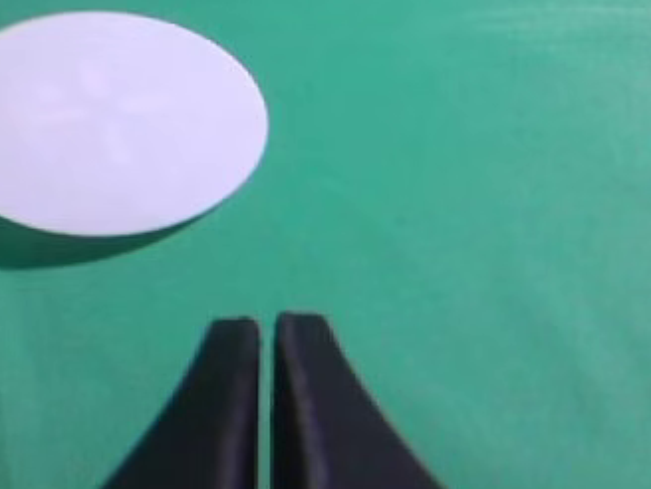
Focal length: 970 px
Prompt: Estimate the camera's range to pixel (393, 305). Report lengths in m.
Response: 0.287

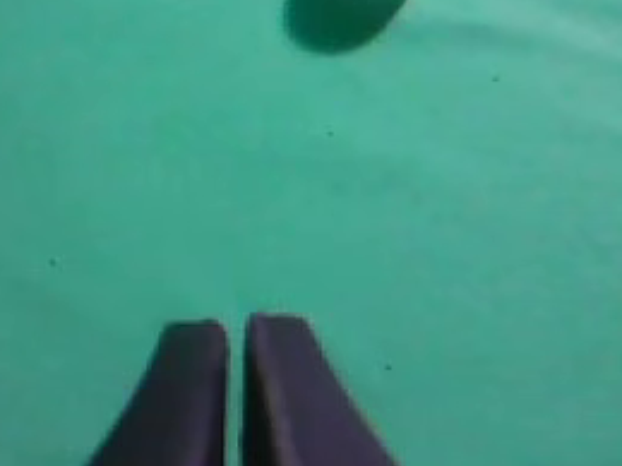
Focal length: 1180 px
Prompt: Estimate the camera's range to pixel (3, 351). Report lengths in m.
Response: 0.335

